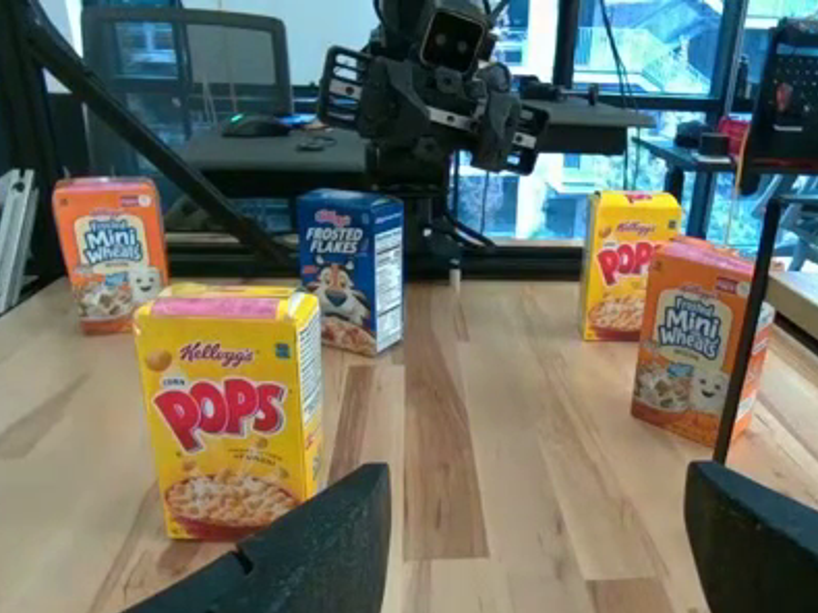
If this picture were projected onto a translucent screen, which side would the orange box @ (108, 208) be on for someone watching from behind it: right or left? right
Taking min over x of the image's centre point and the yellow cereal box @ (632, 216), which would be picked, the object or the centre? the centre
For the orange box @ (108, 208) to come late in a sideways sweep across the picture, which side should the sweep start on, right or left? right
